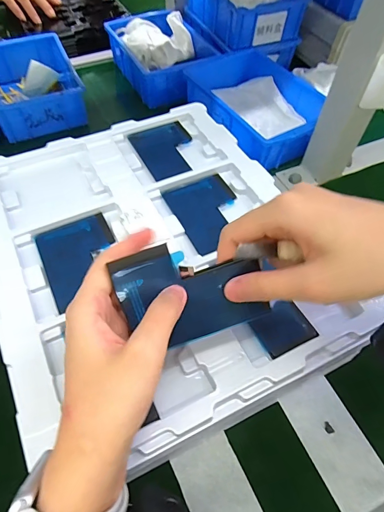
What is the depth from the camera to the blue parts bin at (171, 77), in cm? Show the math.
Edge pixels: (107, 22), (186, 100)
Actual span parallel to the image plane ≈ 19.6 cm
Apparent span = √((186 - 107)² + (100 - 22)²) = 111 px
Focal length ≈ 350 px
Depth = focal length × actual span / apparent span = 350 × 19.6 / 111 = 61.8 cm
